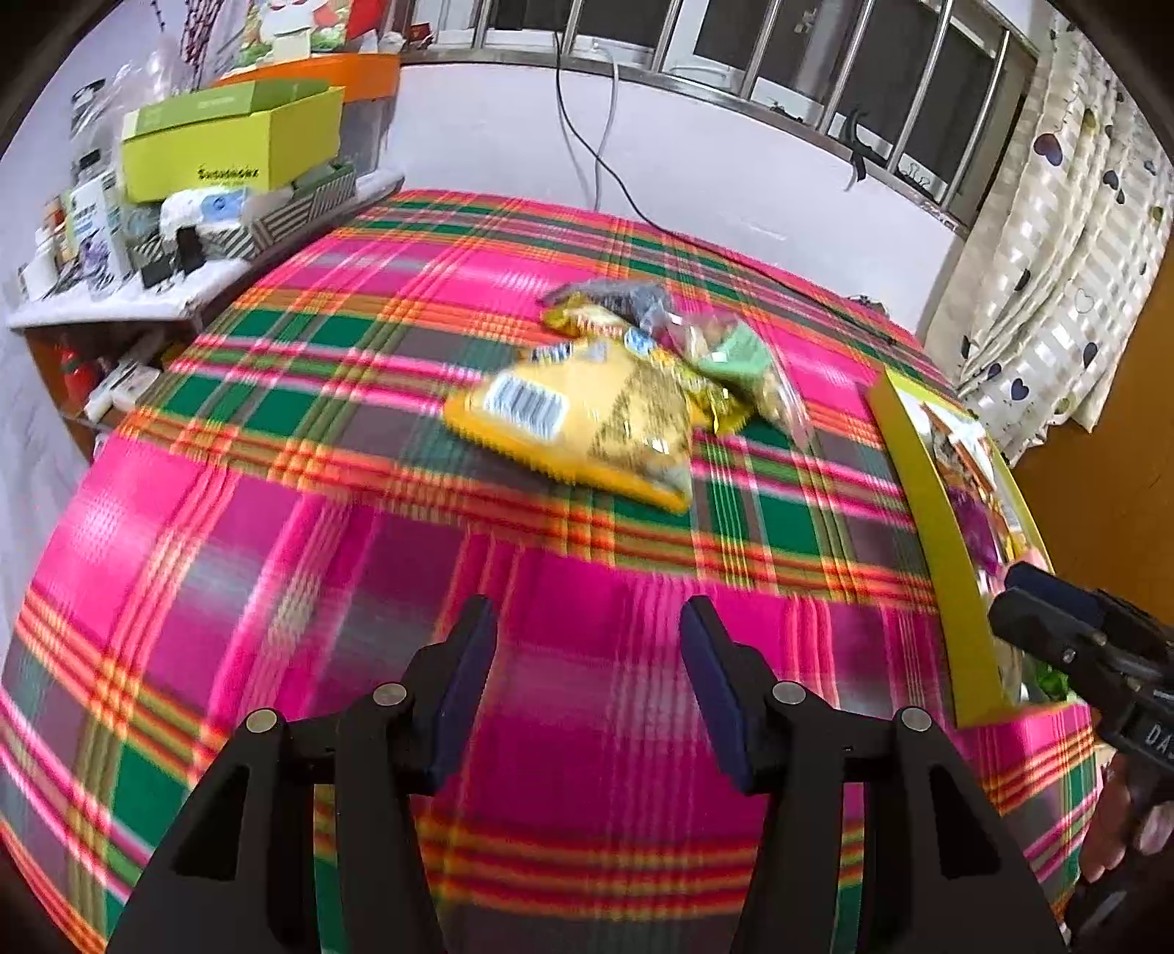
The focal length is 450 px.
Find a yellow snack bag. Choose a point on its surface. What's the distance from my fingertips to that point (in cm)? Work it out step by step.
Where the fingertips would meet: at (582, 611), depth ≈ 13.1 cm
Yellow snack bag: at (585, 412), depth ≈ 15.9 cm
Forward = object depth - fingertip depth = 15.9 - 13.1 = 2.8 cm
Right of the fingertips ≈ 0.1 cm
Down from the fingertips ≈ -6.4 cm
Distance = √(forward² + right² + down²) = √(2.8² + 0.1² + (-6.4)²) = 7.0 cm
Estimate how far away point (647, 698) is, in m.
0.147
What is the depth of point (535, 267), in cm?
34.0
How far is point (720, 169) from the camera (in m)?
0.546
